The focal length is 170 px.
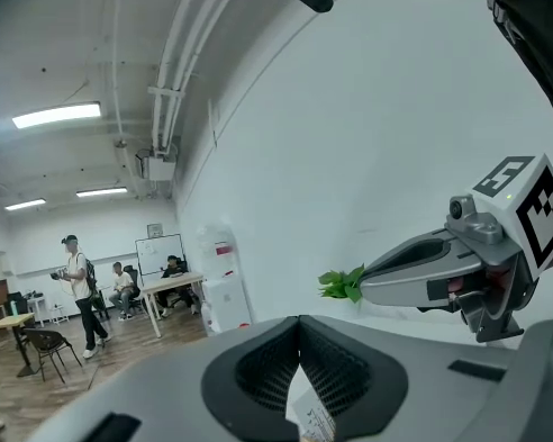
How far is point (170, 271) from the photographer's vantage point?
316.8cm

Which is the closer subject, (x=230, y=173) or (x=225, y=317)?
(x=225, y=317)

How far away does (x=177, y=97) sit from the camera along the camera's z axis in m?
1.48

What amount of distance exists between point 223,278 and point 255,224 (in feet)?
1.87

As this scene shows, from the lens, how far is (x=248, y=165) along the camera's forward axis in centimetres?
112.2

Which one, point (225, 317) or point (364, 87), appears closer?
point (364, 87)

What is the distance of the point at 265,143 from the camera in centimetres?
95.7

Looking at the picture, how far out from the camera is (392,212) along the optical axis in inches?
17.88

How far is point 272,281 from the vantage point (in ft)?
3.27

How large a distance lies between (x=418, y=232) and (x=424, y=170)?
0.591 feet

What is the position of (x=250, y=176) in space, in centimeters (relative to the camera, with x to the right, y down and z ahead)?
(-17.6, -29.9, 112.1)

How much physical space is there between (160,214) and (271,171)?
4631 mm

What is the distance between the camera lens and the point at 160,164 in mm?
2687

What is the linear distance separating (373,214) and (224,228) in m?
1.18

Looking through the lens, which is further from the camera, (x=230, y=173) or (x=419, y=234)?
(x=230, y=173)

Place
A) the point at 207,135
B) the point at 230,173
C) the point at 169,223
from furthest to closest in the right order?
the point at 169,223 → the point at 207,135 → the point at 230,173

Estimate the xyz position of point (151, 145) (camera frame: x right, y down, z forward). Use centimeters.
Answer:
(-226.7, -137.9, 264.7)

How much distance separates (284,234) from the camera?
875 mm

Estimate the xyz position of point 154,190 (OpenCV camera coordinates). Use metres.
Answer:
(-3.189, -0.831, 4.017)

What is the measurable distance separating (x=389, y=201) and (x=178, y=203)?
4461mm

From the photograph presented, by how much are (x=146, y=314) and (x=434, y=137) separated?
444.5 centimetres

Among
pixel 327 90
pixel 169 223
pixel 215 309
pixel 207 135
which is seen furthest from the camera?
pixel 169 223

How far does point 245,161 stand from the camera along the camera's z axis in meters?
1.16
